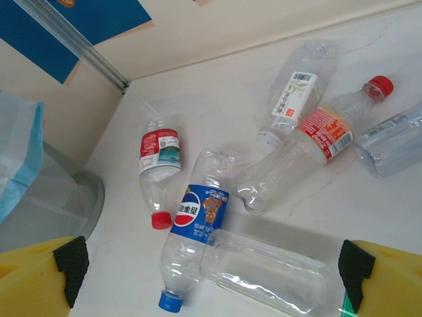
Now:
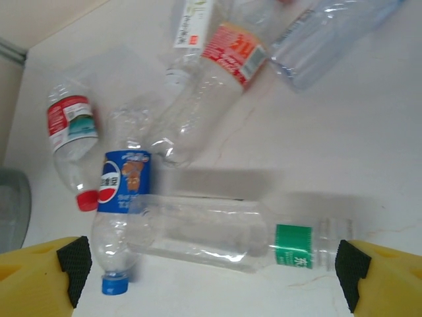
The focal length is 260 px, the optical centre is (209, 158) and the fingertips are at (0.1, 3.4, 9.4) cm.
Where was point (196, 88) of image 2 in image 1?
[287, 153]
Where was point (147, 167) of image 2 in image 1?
[224, 206]
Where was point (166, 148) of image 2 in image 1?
[251, 196]
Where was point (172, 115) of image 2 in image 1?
[261, 169]
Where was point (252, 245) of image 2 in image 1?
[311, 302]
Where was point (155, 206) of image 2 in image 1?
[228, 242]
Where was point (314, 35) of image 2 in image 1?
[403, 136]
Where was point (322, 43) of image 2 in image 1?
[409, 144]
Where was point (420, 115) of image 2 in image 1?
out of view
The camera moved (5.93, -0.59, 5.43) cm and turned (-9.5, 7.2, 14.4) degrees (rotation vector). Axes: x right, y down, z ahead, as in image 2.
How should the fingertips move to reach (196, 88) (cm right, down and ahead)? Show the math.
Same point in image 1: (287, 153)
Lens distortion: small
Corrected for the turn = (287, 153) rotated by (9.5, -7.2, -14.4) degrees = (245, 95)
Parallax in x = 245 - 196 = 49 px
Pixels from centre = 245 - 209 = 36 px
Depth = (focal length · move right - pixels from centre · move ahead) / parallax = (260 · 5.93 - 36 · 5.43) / 49 = (1541.8 - 195.48) / 49 = 1346.32 / 49 = 27.5 cm
Right of the camera = (x - centre x) · depth / focal length = (196 - 209) · 27.5 / 260 = -1.4 cm
Down from the camera = (y - centre y) · depth / focal length = (88 - 158) · 27.5 / 260 = -7.4 cm
Offset = (right, down, depth) - fingertips = (-1.4, -7.4, 27.5) - (0.1, 3.4, 9.4) = (-1.5, -10.8, 18.1) cm
If I closed now, would that point be between the fingertips? no
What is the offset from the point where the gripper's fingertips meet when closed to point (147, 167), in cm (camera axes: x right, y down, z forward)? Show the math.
Same point in image 1: (224, 206)
Lens distortion: small
Corrected for the turn = (224, 206) rotated by (9.5, -7.2, -14.4) degrees = (198, 162)
Parallax in x = 198 - 147 = 51 px
Pixels from centre = 198 - 209 = -11 px
Depth = (focal length · move right - pixels from centre · move ahead) / parallax = (260 · 5.93 - (-11) · 5.43) / 51 = (1541.8 - (-59.73)) / 51 = 1601.53 / 51 = 31.4 cm
Right of the camera = (x - centre x) · depth / focal length = (147 - 209) · 31.4 / 260 = -7.5 cm
Down from the camera = (y - centre y) · depth / focal length = (167 - 158) · 31.4 / 260 = 1.1 cm
Offset = (right, down, depth) - fingertips = (-7.5, 1.1, 31.4) - (0.1, 3.4, 9.4) = (-7.6, -2.3, 22.0) cm
If I closed now, would that point be between the fingertips? no
